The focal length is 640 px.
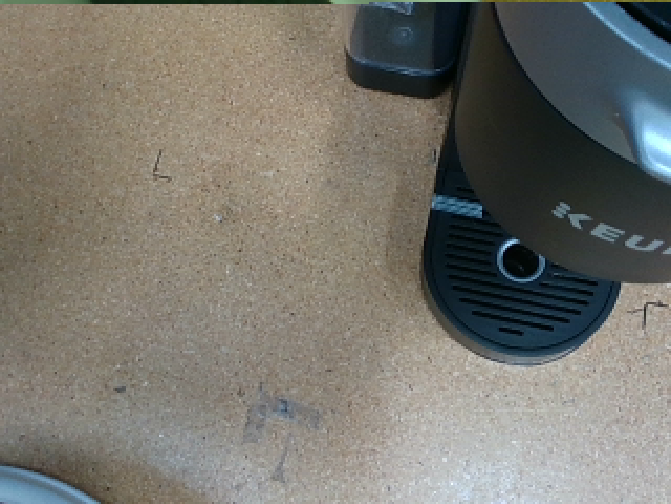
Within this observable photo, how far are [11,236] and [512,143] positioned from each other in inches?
14.93

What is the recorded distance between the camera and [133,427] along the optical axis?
0.404 m

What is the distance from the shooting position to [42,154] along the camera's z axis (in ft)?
1.517

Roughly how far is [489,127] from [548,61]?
44 mm

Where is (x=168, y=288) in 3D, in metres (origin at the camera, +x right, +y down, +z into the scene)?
(-0.118, 0.025, 0.429)

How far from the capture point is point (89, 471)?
0.397 metres

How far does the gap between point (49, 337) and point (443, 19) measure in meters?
0.329

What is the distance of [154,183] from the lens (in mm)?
452

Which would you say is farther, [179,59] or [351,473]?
[179,59]

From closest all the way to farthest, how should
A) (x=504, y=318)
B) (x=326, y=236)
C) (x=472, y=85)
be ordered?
(x=472, y=85) < (x=504, y=318) < (x=326, y=236)

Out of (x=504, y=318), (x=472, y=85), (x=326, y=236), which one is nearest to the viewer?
(x=472, y=85)

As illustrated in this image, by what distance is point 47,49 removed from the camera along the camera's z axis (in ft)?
1.600

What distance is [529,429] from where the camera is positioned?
0.394m

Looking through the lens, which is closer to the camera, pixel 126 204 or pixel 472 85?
pixel 472 85

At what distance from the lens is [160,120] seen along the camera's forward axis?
0.466m

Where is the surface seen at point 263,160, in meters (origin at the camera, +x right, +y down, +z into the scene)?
(-0.059, -0.064, 0.454)

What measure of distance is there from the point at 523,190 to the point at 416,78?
0.263 meters

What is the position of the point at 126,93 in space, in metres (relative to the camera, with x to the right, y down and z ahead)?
(-0.161, -0.116, 0.474)

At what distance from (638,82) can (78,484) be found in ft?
1.266

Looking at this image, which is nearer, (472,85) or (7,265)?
(472,85)

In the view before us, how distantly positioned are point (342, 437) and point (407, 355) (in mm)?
65

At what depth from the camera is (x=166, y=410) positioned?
406mm

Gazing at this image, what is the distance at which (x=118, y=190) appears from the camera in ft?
1.482
